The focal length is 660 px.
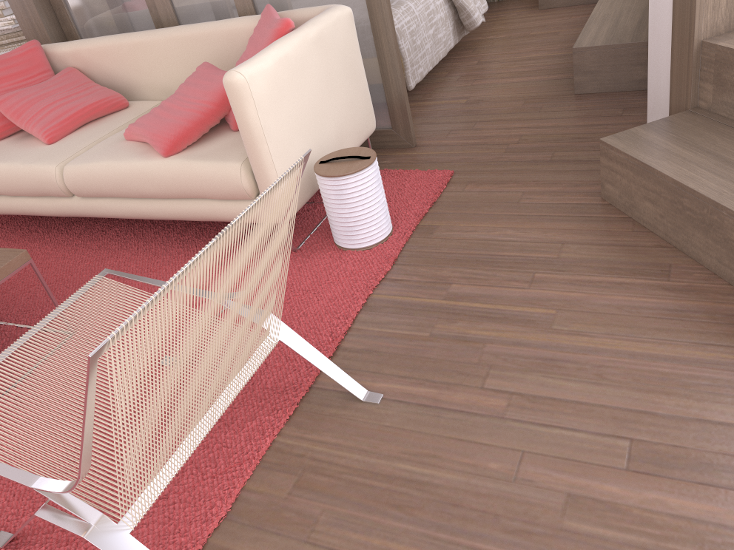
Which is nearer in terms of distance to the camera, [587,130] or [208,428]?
[208,428]

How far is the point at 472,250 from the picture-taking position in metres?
2.36

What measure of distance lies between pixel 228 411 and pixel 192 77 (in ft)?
5.24

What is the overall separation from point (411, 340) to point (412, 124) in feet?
5.02

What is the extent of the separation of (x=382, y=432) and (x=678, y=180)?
118cm

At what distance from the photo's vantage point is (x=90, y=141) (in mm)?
3014

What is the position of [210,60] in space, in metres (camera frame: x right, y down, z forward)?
(-0.75, -1.03, 3.14)

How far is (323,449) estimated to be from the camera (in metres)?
1.72

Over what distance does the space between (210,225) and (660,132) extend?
1.89 m

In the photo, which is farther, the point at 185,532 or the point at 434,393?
the point at 434,393

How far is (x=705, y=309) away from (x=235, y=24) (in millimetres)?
2290

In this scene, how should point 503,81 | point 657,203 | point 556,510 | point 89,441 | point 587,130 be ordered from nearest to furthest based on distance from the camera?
point 89,441 → point 556,510 → point 657,203 → point 587,130 → point 503,81

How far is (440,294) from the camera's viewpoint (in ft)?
7.15

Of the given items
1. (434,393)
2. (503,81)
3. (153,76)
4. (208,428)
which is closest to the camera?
(208,428)

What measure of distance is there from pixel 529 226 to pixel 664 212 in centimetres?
47

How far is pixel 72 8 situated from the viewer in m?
3.77

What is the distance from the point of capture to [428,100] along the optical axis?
3.79 metres

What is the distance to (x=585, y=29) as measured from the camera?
3452mm

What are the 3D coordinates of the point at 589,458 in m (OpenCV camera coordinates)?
(0.51, 0.43, 1.52)

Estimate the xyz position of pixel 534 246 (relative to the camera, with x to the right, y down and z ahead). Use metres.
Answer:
(0.59, -0.10, 2.29)

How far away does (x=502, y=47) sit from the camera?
14.2ft

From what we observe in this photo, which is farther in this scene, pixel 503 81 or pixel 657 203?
pixel 503 81

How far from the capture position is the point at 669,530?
1.33 m
